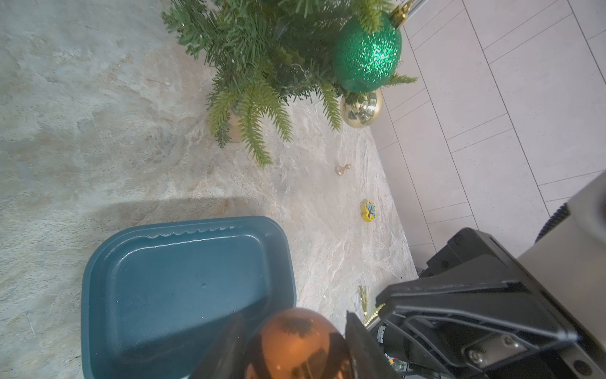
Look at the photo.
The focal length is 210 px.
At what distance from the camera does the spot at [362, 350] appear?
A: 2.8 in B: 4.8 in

A

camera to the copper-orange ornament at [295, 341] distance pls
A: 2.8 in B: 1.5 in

A

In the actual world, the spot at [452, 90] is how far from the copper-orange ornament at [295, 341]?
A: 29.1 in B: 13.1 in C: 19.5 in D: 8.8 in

A

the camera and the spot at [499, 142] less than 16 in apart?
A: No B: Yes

A

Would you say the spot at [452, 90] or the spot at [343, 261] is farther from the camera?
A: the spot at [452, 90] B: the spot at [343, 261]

A

